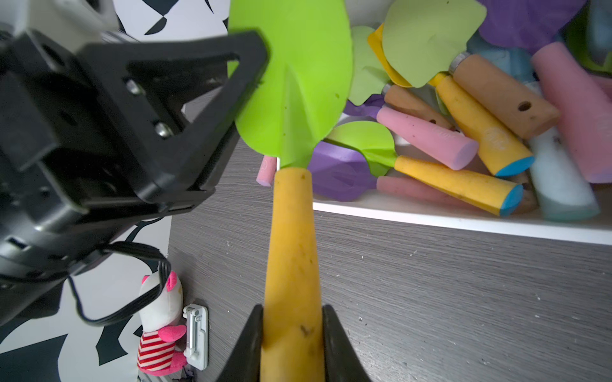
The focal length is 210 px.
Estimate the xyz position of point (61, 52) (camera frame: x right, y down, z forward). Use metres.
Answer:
(-0.085, -0.048, 0.078)

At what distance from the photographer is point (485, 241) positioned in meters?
0.207

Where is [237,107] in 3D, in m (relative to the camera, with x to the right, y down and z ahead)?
(-0.027, -0.037, 0.100)

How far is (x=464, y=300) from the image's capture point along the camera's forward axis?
0.697ft

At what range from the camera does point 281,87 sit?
0.108 metres

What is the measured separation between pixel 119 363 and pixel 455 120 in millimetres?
860

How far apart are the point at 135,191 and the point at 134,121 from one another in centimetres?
2.6

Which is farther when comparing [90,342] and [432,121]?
[90,342]

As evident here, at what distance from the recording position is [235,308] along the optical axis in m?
0.406

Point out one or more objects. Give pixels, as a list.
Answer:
- shovel (292, 205)

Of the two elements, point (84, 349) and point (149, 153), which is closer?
point (149, 153)

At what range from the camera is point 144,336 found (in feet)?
1.466

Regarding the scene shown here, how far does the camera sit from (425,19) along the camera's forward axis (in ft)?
0.680

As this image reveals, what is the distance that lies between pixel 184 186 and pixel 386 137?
224mm

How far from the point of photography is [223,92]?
97 mm

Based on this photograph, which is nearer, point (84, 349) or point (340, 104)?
point (340, 104)

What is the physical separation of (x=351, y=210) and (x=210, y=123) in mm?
158

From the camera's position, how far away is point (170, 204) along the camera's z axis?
0.103 m
